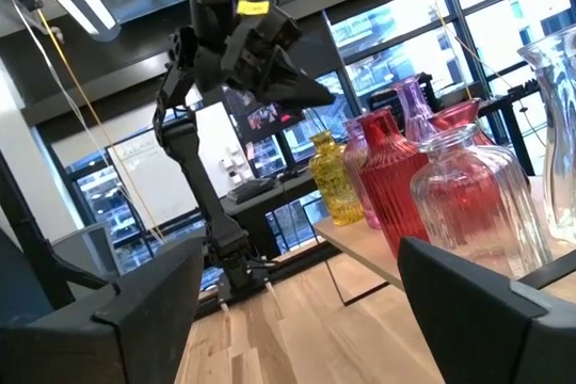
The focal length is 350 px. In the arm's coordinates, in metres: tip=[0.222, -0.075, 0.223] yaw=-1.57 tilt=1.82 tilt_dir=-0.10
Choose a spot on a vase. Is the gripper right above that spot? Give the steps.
Vase: at (558, 57)
Where the gripper would land: below the picture
Gap right in the picture ≈ 0.180 m
Gap up in the picture ≈ 0.100 m
Picture right, in the arm's axes = (cos(yaw), sin(yaw)) = (cos(-1.57), sin(-1.57)) = (0.001, -1.000)
Picture up, in the arm's axes = (-sin(yaw), cos(yaw)) = (1.000, 0.001)
Move = gap right · picture right + gap up · picture up = 0.180 · (0.001, -1.000) + 0.100 · (1.000, 0.001) = (0.100, -0.180) m
Goal = tip + move = (0.222, -0.075) + (0.100, -0.180) = (0.322, -0.255) m
Length of the move = √(0.100² + (-0.180)²) = 0.206 m
Lined up (within 0.02 m)? 0.206 ≥ 0.02, so no
